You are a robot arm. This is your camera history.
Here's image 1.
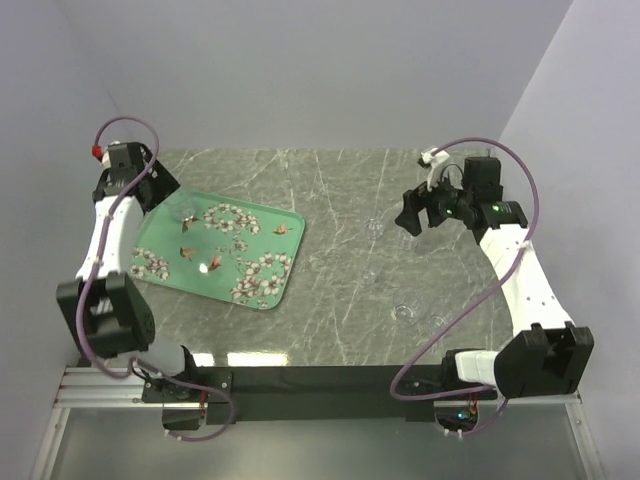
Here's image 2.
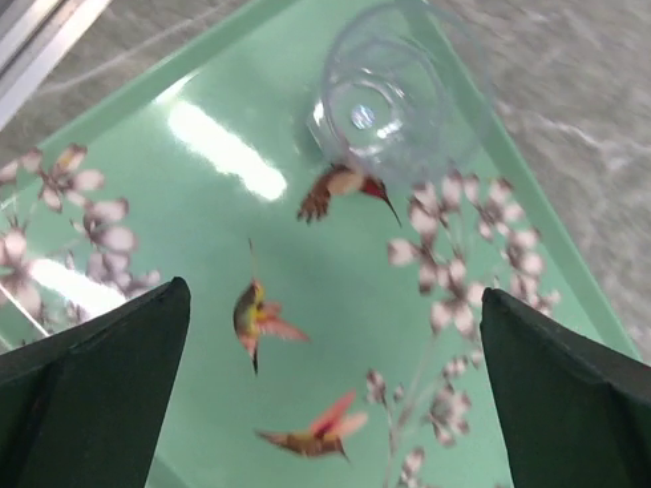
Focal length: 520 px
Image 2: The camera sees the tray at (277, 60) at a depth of 31.0 centimetres.
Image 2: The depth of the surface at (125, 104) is 29.3 centimetres.
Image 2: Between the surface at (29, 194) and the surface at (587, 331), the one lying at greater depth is the surface at (587, 331).
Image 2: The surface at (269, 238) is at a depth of 32.0 centimetres.
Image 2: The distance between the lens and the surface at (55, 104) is 29.3 centimetres.
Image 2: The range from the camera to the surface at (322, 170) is 32.2 centimetres.
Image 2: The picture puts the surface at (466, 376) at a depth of 35.9 centimetres.
